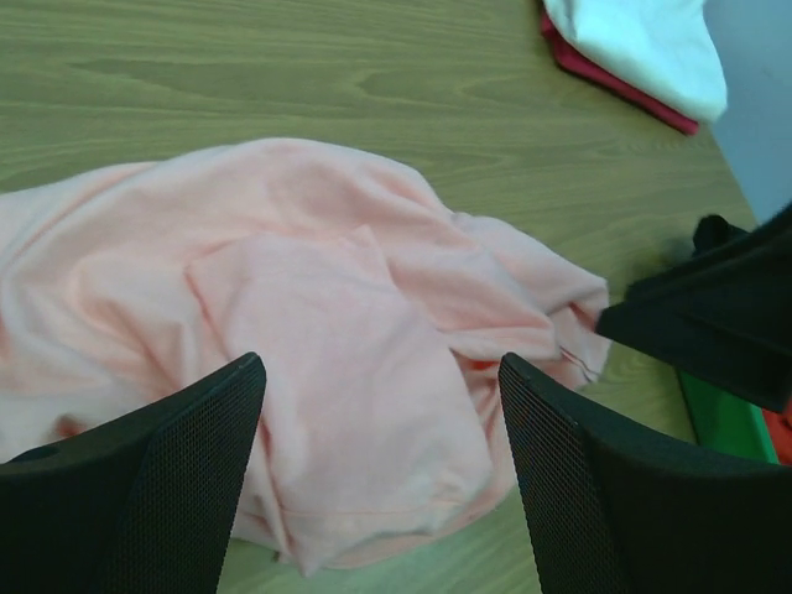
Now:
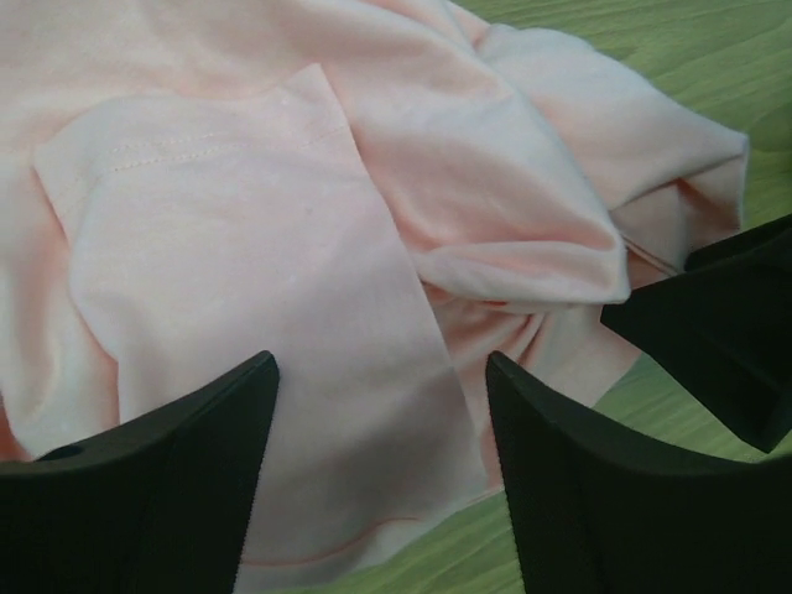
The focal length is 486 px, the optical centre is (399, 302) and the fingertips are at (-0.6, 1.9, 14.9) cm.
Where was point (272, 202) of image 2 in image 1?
[349, 301]
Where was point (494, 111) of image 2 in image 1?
[474, 259]
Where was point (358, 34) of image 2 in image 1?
[395, 211]
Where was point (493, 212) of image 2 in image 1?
[479, 312]
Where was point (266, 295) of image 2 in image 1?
[353, 355]
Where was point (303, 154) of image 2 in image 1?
[361, 275]
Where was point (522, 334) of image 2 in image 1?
[489, 401]
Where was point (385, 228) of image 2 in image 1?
[420, 318]
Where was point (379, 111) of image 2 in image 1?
[405, 255]
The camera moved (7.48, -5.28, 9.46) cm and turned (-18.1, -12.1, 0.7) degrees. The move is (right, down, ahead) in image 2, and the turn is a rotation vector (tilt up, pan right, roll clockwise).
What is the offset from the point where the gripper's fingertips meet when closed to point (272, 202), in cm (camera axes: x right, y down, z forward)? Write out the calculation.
Match in image 1: (349, 301)
Lens distortion: small
With the camera's turn undone = (349, 301) rotated by (18.1, 12.1, -0.7) degrees = (452, 141)
Shift in x = 452 - 272 = 180 px
Pixels from centre = 452 - 399 = 53 px
Depth = (focal length * move right - pixels from centre * move ahead) / shift = (486 * 7.48 - 53 * 9.46) / 180 = (3635.28 - 501.38) / 180 = 3133.9 / 180 = 17.4 cm
Right of the camera = (x - centre x) * depth / focal length = (272 - 399) * 17.4 / 486 = -4.5 cm
Down from the camera = (y - centre y) * depth / focal length = (202 - 302) * 17.4 / 486 = -3.6 cm
From the fingertips = (right, down, depth) - fingertips = (-4.5, -3.6, 17.4) - (-0.6, 1.9, 14.9) = (-3.9, -5.5, 2.5) cm
Would closing now pinch that exact spot? no
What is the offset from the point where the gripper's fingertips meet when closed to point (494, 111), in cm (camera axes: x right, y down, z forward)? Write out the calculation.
Match in image 1: (474, 259)
Lens distortion: small
With the camera's turn undone = (474, 259) rotated by (18.1, 12.1, -0.7) degrees = (595, 84)
Shift in x = 595 - 494 = 101 px
Pixels from centre = 595 - 399 = 196 px
Depth = (focal length * move right - pixels from centre * move ahead) / shift = (486 * 7.48 - 196 * 9.46) / 101 = (3635.28 - 1854.16) / 101 = 1781.12 / 101 = 17.6 cm
Right of the camera = (x - centre x) * depth / focal length = (494 - 399) * 17.6 / 486 = 3.4 cm
Down from the camera = (y - centre y) * depth / focal length = (111 - 302) * 17.6 / 486 = -6.9 cm
From the fingertips = (right, down, depth) - fingertips = (3.4, -6.9, 17.6) - (-0.6, 1.9, 14.9) = (4.0, -8.8, 2.7) cm
Would closing now pinch that exact spot? no
